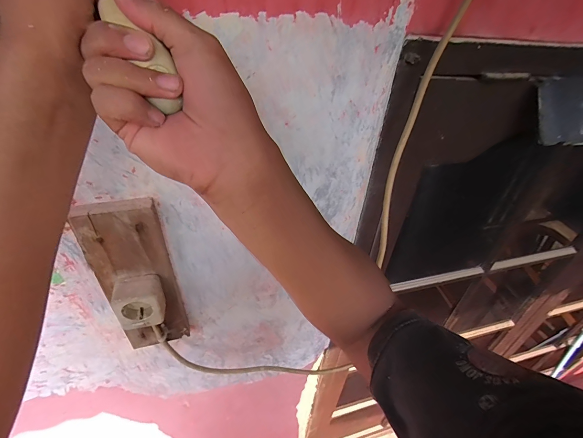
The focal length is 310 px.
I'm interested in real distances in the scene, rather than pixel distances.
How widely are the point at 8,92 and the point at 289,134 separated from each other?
27.5cm

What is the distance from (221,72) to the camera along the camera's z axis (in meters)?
0.18

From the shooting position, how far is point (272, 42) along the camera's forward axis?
321mm

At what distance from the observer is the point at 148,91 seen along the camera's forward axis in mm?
180

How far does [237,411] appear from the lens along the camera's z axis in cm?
85.8

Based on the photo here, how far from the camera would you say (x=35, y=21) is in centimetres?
17.1

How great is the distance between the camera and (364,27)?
335 mm

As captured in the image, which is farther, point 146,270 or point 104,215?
point 146,270

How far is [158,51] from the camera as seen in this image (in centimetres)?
19.2

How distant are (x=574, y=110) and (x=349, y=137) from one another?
35.4cm

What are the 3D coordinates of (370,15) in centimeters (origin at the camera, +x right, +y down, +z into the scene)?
(8.4, -21.7, 32.8)

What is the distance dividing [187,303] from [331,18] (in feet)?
1.52

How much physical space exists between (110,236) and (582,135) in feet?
2.29

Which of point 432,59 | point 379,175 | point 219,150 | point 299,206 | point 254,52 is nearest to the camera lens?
point 219,150

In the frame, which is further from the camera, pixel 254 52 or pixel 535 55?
pixel 535 55

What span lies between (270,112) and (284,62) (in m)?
0.06

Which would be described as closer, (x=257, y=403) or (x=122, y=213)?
(x=122, y=213)

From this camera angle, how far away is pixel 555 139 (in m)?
0.47

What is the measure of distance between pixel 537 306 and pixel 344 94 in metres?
1.16

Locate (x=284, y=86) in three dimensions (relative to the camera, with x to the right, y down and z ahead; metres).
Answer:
(-0.008, -0.152, 0.352)

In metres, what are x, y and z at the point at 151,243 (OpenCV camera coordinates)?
(-0.183, 0.031, 0.401)

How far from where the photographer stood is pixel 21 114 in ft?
0.56

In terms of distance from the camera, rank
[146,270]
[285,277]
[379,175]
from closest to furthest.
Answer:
[285,277]
[146,270]
[379,175]
